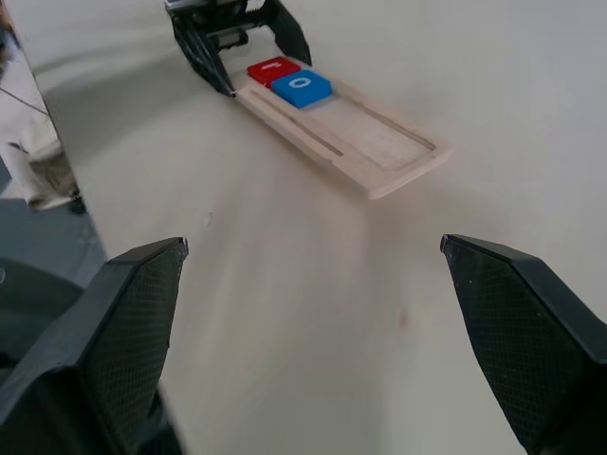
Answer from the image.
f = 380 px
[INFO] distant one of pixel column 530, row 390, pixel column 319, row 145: pixel column 319, row 145
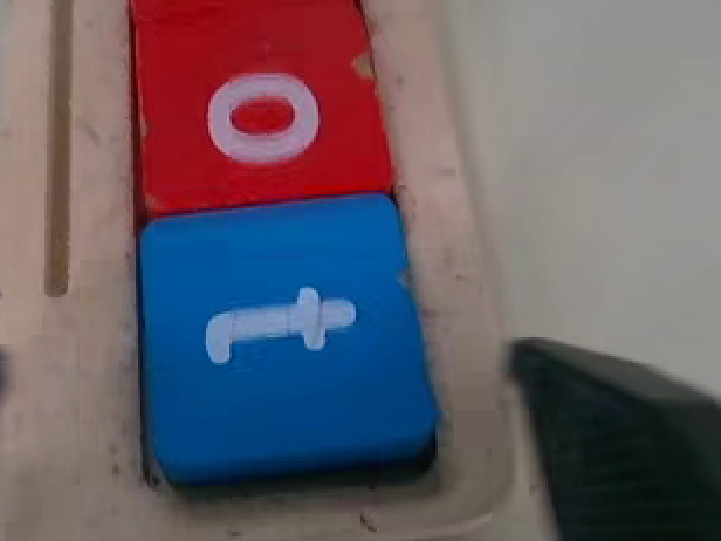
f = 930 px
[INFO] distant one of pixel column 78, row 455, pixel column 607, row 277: pixel column 607, row 277
